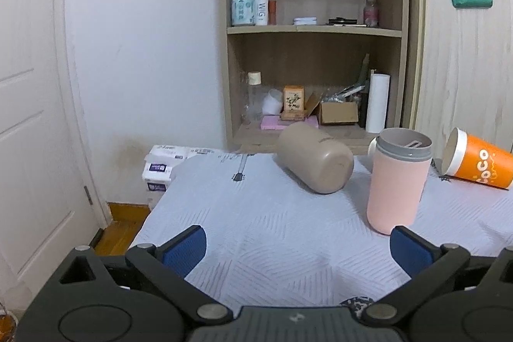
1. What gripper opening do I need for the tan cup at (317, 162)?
7 cm
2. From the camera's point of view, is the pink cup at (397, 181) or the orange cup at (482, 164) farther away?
the orange cup
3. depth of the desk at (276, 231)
32 cm
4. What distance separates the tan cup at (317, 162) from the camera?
37 cm
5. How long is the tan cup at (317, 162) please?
12 cm
